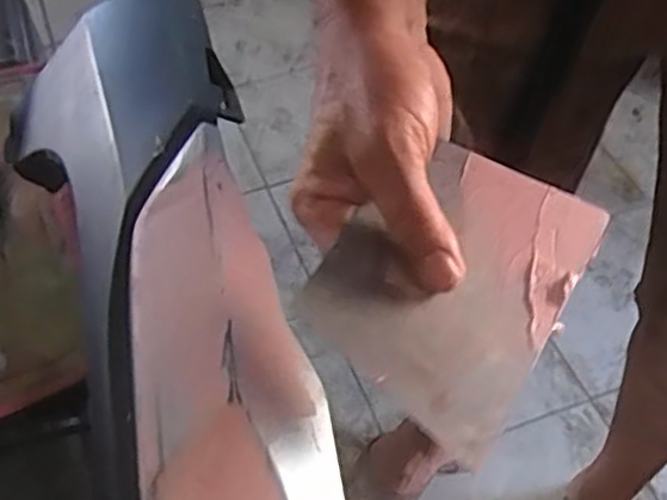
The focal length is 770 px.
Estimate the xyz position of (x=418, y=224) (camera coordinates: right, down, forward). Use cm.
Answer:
(3.4, -0.9, 31.3)

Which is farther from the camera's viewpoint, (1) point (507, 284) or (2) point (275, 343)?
(2) point (275, 343)

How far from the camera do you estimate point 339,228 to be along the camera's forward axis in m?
0.331

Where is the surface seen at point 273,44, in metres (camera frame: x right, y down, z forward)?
(-0.132, -0.447, 1.776)

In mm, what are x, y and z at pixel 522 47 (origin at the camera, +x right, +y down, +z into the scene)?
(135, -143, 573)

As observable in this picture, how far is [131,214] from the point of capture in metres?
0.457

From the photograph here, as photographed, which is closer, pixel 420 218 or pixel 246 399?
pixel 420 218

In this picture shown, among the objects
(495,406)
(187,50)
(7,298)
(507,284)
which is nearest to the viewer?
(495,406)

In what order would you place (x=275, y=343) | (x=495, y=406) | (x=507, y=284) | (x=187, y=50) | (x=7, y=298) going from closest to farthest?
1. (x=495, y=406)
2. (x=507, y=284)
3. (x=275, y=343)
4. (x=187, y=50)
5. (x=7, y=298)

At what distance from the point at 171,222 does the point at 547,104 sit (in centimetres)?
30.7

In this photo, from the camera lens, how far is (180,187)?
45.5 centimetres

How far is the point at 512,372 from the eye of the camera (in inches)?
12.24

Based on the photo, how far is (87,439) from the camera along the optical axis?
0.667 meters

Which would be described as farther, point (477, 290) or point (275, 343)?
point (275, 343)

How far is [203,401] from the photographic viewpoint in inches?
13.74

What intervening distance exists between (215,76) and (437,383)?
31.9cm

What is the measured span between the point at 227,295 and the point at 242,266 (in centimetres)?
2.2

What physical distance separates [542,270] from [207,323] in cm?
16.3

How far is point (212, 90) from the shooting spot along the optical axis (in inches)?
20.46

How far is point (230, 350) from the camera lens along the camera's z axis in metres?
0.370

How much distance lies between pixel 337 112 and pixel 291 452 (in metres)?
0.152

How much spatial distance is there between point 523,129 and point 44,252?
18.72 inches

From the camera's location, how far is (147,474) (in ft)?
1.078
